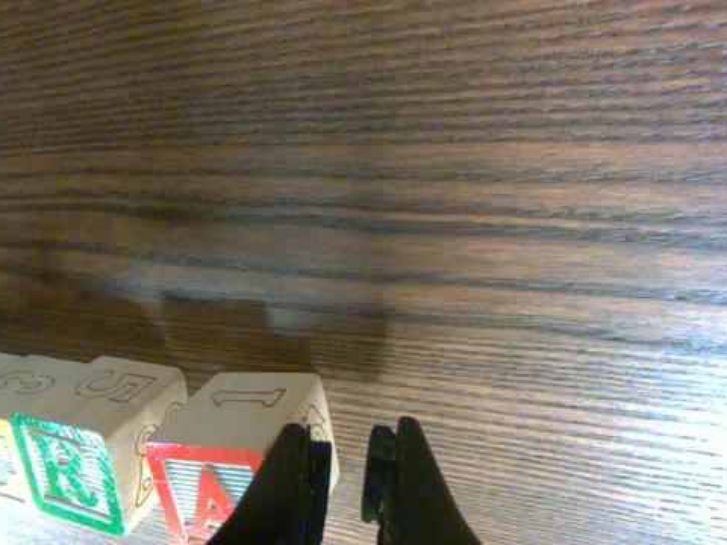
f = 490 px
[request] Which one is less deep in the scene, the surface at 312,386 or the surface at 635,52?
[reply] The surface at 635,52.
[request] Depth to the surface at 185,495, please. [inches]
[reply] 3.9 inches.
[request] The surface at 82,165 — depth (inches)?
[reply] 4.7 inches.
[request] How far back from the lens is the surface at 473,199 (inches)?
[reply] 3.8 inches.
